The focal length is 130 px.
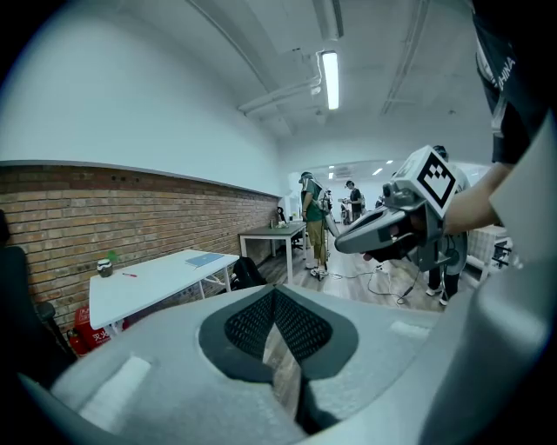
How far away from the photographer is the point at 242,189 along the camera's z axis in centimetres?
209.4

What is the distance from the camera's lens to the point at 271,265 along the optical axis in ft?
8.180

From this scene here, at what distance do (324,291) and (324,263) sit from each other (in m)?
0.453

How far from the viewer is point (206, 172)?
4.205 feet

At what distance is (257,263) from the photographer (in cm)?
234.6

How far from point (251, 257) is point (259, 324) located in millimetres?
2234

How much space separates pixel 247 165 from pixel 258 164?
1.268 feet

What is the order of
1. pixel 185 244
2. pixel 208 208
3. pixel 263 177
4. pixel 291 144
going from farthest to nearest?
pixel 291 144 > pixel 263 177 > pixel 208 208 > pixel 185 244

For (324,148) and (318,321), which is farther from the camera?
(324,148)

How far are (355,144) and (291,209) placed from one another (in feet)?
7.993

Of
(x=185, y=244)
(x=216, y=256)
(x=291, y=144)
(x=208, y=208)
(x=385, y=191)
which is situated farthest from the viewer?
(x=291, y=144)

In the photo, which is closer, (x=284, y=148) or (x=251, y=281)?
(x=251, y=281)

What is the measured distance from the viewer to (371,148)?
100.92 inches

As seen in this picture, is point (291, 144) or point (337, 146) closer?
point (337, 146)

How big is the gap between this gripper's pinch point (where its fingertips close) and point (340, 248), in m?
0.110

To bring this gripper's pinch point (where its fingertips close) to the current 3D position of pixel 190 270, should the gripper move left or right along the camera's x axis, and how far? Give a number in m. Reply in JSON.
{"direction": "left", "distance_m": 0.463}

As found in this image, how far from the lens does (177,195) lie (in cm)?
108.9

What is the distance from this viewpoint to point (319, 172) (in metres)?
3.957

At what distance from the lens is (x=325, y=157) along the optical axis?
119.97 inches

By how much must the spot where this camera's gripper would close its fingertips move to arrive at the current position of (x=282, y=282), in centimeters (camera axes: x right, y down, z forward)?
(10.0, 88.3, 172.5)

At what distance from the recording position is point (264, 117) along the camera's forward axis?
246.0cm

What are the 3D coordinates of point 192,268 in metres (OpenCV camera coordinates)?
(-0.459, 0.271, 0.642)

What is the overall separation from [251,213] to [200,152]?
4.414ft

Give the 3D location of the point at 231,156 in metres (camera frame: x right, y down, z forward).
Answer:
(-0.604, -0.879, 1.657)

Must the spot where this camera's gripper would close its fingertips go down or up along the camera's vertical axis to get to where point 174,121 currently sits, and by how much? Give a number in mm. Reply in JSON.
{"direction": "up", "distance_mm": 972}

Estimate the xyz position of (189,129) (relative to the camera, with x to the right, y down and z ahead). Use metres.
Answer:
(-0.866, -0.920, 1.035)

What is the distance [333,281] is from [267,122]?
3447 millimetres
